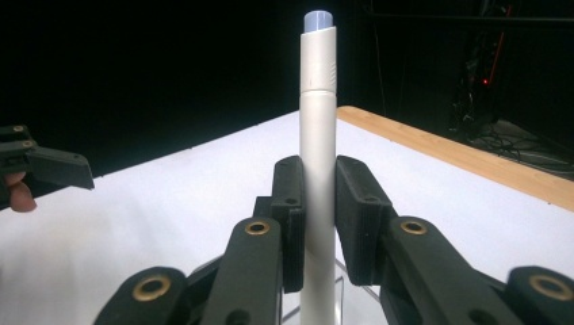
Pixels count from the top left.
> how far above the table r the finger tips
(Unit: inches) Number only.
5.9
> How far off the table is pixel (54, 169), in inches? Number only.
4.7
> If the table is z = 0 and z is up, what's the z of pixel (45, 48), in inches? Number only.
6.0
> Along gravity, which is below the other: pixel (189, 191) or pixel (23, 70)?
pixel (189, 191)
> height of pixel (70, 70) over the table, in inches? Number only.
4.3
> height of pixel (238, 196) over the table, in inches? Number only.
0.0
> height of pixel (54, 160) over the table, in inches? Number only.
4.9
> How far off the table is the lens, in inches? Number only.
8.4
